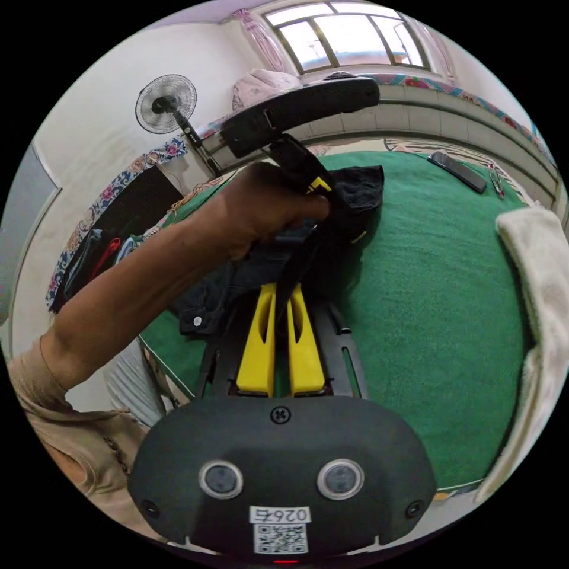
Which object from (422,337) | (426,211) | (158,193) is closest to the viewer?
(422,337)

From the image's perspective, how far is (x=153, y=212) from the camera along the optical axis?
1.013 metres

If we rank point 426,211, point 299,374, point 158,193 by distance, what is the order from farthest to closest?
point 158,193, point 426,211, point 299,374

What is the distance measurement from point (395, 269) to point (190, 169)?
1.932m

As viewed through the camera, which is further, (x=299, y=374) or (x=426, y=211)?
(x=426, y=211)

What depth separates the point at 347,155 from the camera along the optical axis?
0.418 metres

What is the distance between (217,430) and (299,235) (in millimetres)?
297

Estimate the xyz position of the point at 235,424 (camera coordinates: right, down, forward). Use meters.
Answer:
(-0.016, 0.043, 0.041)

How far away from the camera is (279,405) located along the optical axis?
47 mm

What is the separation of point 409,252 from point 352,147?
0.561 m

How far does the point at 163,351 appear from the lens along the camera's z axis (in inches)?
12.41

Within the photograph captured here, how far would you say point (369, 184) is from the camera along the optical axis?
0.960 feet

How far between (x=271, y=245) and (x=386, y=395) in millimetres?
298

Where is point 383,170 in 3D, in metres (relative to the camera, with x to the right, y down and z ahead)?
(0.257, -0.306, 0.327)

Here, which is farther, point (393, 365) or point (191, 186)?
point (191, 186)

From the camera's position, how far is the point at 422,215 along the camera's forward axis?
9.14 inches

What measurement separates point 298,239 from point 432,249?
0.233m

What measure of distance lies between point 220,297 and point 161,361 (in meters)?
0.228

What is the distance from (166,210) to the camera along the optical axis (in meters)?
1.100

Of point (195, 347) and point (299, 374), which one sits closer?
point (299, 374)

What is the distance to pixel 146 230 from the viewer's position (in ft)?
3.303

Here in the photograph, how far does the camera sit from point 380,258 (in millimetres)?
230

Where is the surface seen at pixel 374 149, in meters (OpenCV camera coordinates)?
(0.321, -0.498, 0.423)
